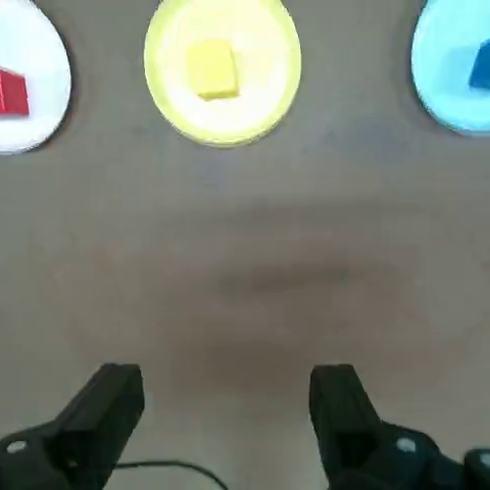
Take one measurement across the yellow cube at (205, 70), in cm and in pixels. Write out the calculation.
Real size ≈ 5.2 cm
Opposite edges: (187, 73), (234, 66)
Size in the image = √((234 - 187)² + (73 - 66)²) = 48 px
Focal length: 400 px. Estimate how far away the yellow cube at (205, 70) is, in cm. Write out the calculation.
Distance from the camera = focal length · real size / size in the image = 400 · 5.2 / 48 = 43.3 cm
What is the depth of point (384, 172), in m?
0.51
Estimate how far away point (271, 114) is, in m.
0.48
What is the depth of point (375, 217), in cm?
52.4
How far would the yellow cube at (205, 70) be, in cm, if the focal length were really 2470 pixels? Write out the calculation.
Distance from the camera = focal length · real size / size in the image = 2470 · 5.2 / 48 = 267.6 cm
